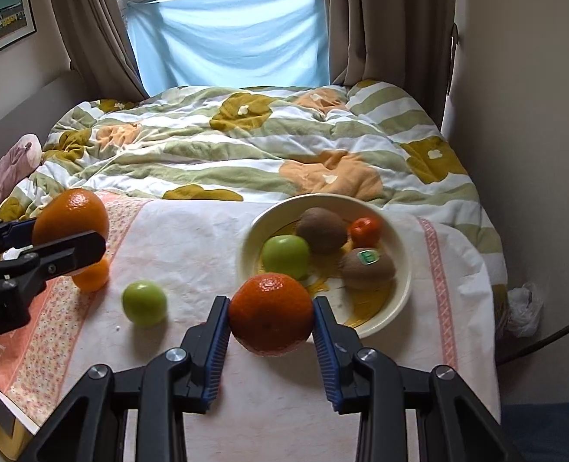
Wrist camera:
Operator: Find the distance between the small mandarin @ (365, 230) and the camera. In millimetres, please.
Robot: I'd say 302 mm.
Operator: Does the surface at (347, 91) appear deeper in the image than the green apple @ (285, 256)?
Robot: yep
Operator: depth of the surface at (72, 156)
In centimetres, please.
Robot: I'd say 83.6 cm.
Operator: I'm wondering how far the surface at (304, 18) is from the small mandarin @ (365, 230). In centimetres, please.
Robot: Looks like 131.9 cm.
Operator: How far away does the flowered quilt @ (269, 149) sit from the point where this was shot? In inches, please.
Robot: Around 31.3 in.
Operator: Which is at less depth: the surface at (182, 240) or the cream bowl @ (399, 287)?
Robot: The nearer one is the cream bowl @ (399, 287).
